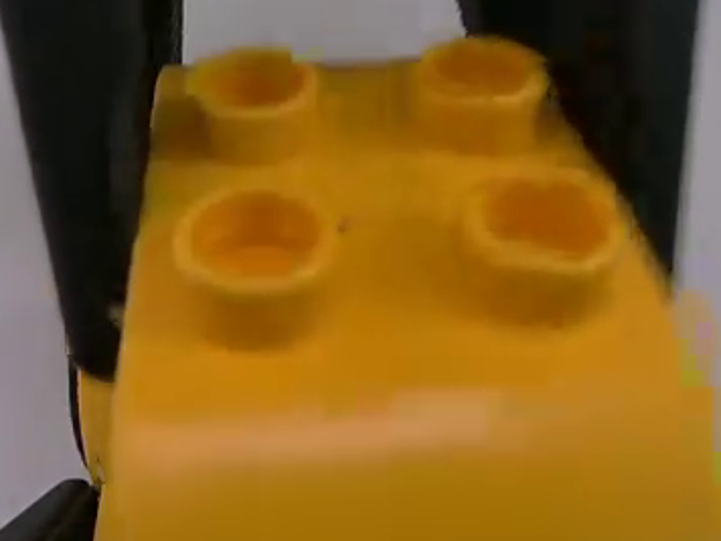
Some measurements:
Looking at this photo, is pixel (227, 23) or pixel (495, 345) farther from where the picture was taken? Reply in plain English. Comparing pixel (227, 23) with pixel (495, 345), the object at greater depth is pixel (227, 23).
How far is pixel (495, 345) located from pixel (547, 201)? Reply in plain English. The distance of pixel (495, 345) from pixel (547, 201) is about 0.012 m.
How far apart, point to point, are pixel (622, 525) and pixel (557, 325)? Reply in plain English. Pixel (622, 525) and pixel (557, 325) sit about 0.012 m from each other.
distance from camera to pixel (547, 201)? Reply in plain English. In this image, the depth of pixel (547, 201) is roughly 0.055 m.
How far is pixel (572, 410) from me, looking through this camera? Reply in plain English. In camera coordinates, pixel (572, 410) has a depth of 0.046 m.
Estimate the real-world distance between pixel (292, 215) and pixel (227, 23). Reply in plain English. In the real scene, pixel (292, 215) and pixel (227, 23) are separated by 0.159 m, point to point.
